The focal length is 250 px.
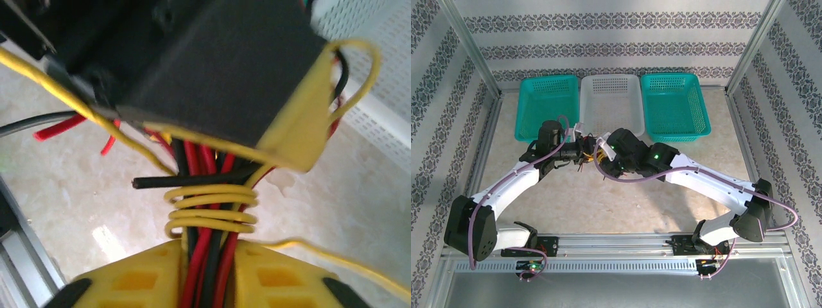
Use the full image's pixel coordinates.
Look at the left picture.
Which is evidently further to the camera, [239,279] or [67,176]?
[67,176]

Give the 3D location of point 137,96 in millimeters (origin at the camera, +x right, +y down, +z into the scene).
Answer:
(-16, -14, 59)

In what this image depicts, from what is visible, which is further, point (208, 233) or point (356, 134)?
point (356, 134)

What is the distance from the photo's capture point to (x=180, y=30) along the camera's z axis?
61mm

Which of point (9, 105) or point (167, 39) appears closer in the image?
point (167, 39)

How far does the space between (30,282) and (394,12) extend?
0.60 metres

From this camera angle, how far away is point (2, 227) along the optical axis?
0.31 m

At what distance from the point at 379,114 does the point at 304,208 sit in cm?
13.3

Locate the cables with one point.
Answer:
(212, 216)

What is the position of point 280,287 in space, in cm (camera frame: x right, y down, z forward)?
(1.8, 3.1, 6.0)

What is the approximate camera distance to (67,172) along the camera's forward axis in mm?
337

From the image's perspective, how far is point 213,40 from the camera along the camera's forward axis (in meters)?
0.06

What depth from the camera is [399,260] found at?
278mm

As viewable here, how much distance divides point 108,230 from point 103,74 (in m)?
0.29

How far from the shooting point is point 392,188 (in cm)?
29.9

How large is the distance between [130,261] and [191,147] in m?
0.04

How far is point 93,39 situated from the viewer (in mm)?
64

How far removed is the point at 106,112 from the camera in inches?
2.66
